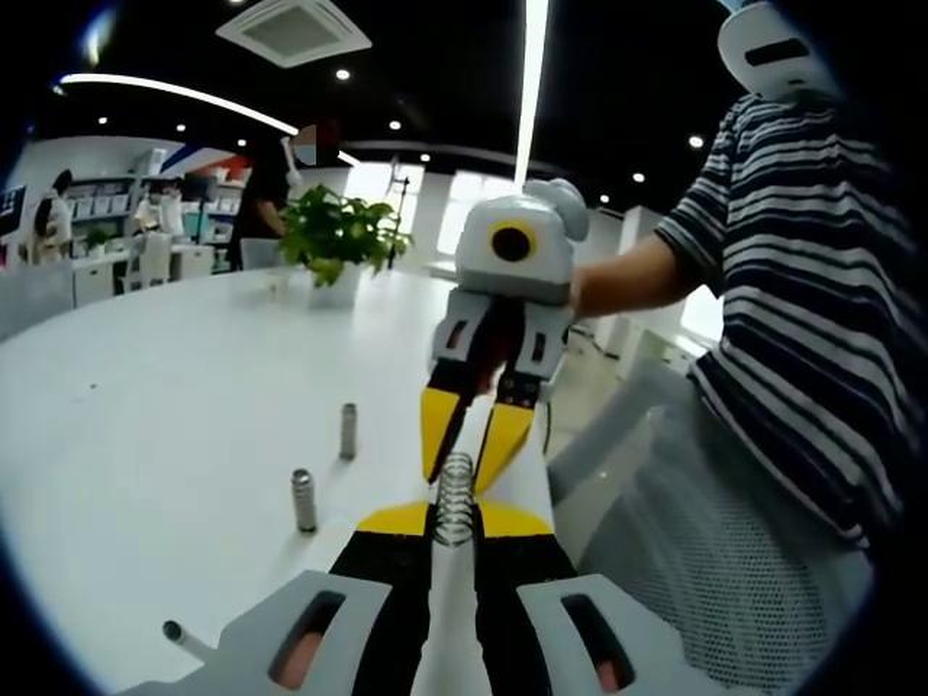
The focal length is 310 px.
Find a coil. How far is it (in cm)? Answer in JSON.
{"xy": [457, 489], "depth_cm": 12.9}
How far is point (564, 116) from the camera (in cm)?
249.1
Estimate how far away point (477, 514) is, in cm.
9.4
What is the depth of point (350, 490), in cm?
23.4
